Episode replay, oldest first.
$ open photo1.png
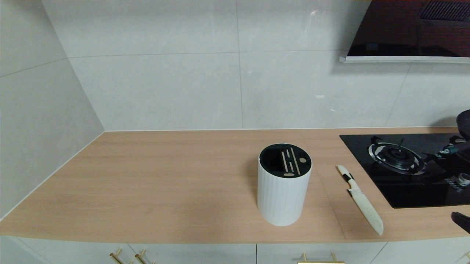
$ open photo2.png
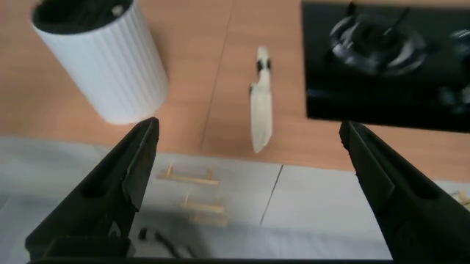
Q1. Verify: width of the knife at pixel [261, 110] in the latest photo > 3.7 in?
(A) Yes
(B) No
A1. (B)

